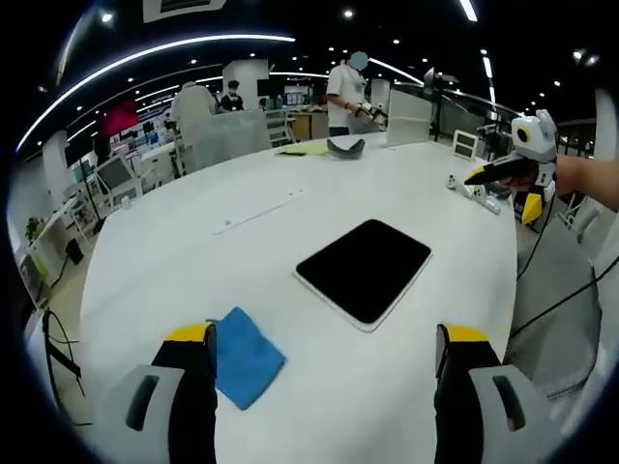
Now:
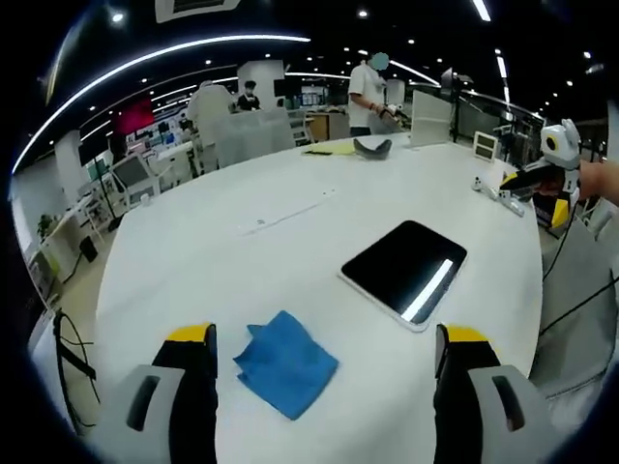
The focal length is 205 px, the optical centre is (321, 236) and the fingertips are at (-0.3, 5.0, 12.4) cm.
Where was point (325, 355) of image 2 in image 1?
[273, 350]
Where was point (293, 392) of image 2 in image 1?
[243, 384]
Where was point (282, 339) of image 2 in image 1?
[235, 333]
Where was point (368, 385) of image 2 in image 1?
[315, 381]
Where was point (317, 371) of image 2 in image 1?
[266, 365]
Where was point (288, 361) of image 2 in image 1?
[240, 354]
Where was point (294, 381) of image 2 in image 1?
[244, 373]
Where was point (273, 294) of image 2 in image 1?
[233, 292]
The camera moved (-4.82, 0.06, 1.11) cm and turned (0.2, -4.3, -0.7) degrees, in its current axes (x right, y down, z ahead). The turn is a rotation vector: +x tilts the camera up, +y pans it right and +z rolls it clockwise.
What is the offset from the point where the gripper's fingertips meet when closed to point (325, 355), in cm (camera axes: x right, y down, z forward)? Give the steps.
Same point in image 1: (273, 350)
Lens distortion: too large to triangulate
Depth by eye ≈ 20.9 cm
Right of the camera ≈ 0.4 cm
Down from the camera ≈ 13.7 cm
From the fingertips = (right, down, depth) - fingertips = (0.4, 13.7, 20.9) - (-0.3, 5.0, 12.4) = (0.7, 8.7, 8.5) cm
Between the fingers? no
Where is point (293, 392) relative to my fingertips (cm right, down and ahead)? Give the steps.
Same point in image 1: (243, 384)
Lens distortion: too large to triangulate
Depth by eye ≈ 17.5 cm
Right of the camera ≈ -3.1 cm
Down from the camera ≈ 17.2 cm
From the fingertips = (right, down, depth) - fingertips = (-3.1, 17.2, 17.5) - (-0.3, 5.0, 12.4) = (-2.8, 12.2, 5.1) cm
Between the fingers? no
